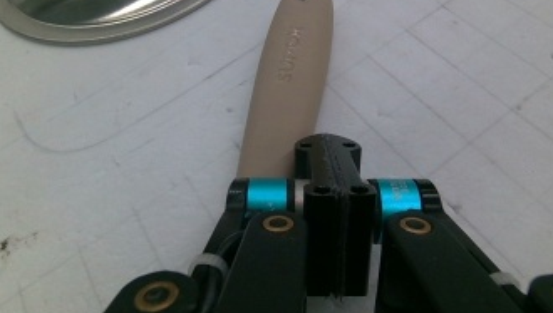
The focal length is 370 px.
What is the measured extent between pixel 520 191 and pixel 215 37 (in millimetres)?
124

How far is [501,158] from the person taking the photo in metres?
0.110

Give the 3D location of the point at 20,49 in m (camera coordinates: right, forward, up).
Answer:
(-0.116, 0.166, 0.049)

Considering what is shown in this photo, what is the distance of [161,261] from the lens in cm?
11.2

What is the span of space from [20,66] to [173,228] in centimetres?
11.1

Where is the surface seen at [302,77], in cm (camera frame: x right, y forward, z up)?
(0.8, 10.7, 2.3)

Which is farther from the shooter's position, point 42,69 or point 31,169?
point 42,69

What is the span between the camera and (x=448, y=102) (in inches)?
4.78

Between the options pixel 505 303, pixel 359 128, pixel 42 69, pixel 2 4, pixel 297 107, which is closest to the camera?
pixel 505 303

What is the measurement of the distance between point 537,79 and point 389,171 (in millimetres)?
62

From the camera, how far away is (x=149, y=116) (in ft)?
0.453

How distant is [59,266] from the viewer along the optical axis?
4.59 inches

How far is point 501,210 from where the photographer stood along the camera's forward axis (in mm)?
103

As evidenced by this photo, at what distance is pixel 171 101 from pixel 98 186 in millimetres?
40

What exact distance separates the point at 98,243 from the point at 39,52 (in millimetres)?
100

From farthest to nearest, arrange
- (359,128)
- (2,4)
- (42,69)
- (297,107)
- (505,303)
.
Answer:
(2,4), (42,69), (359,128), (297,107), (505,303)

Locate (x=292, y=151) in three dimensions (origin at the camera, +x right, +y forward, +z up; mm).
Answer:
(4, 96, 1)

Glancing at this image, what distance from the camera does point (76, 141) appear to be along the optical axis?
0.452ft

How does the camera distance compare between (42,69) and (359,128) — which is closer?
(359,128)

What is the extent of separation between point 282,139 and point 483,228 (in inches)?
2.48

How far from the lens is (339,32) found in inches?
5.62

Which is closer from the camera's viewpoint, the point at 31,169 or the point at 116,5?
the point at 31,169

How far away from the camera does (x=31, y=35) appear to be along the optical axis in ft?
0.546
